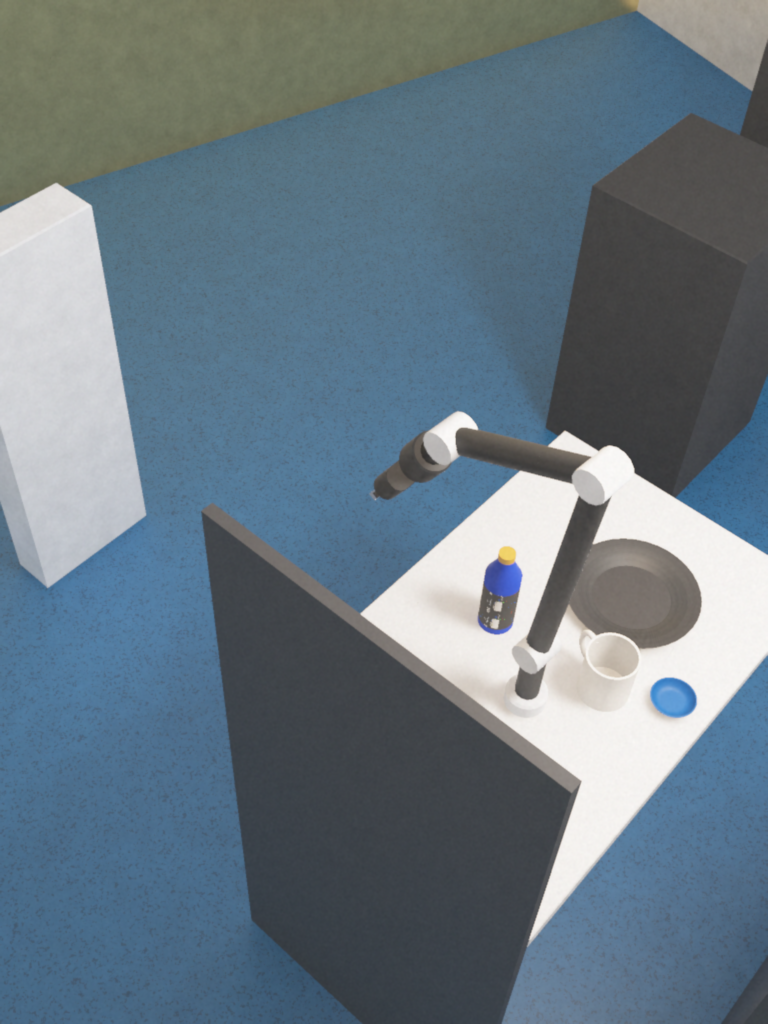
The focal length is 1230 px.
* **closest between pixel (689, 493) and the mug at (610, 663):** The mug at (610, 663).
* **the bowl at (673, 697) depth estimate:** 2.07 metres.
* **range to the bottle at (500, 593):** 2.06 metres.
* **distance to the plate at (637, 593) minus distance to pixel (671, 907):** -0.48 metres.
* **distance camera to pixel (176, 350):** 3.78 metres.
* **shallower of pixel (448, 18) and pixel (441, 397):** Pixel (441, 397).
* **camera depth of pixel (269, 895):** 2.44 metres.
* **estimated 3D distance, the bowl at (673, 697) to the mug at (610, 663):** 0.12 metres.
